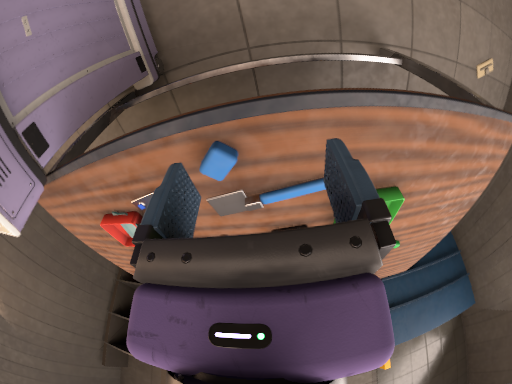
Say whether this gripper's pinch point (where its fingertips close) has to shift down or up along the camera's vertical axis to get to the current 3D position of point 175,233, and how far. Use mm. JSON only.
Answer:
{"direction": "down", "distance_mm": 38}

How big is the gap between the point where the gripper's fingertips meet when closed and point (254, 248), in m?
0.074

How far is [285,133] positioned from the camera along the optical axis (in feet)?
0.782

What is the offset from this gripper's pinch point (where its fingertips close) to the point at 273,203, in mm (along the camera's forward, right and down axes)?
(214, 31, 35)

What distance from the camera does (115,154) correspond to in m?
0.254

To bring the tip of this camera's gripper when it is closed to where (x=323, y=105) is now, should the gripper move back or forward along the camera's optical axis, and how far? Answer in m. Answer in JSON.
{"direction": "forward", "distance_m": 0.071}

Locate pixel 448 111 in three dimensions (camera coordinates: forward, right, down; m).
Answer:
(0.178, 0.305, -0.127)

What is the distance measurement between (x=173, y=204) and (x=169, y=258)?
1.80 inches

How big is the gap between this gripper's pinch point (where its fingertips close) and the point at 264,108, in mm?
112

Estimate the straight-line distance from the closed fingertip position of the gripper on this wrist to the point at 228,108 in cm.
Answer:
11.6

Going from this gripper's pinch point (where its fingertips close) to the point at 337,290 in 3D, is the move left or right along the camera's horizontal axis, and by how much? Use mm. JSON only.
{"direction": "right", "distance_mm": 24}

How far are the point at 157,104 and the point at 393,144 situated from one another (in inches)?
43.83

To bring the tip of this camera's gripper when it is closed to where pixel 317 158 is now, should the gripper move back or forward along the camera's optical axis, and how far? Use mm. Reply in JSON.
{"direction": "forward", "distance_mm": 137}

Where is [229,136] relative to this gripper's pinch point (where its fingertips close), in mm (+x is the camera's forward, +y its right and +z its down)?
(111, -34, -57)

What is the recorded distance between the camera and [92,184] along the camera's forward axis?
30.5 centimetres

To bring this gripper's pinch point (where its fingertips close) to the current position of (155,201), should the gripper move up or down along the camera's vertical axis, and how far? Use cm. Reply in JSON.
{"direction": "down", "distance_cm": 2.0}

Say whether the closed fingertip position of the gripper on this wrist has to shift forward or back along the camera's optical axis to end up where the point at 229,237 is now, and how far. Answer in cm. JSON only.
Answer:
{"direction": "back", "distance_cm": 6.1}

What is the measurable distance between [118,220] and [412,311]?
2.378m

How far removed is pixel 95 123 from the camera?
596 millimetres

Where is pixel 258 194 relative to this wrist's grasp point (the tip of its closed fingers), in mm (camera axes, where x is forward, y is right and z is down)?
(189, 4, 18)
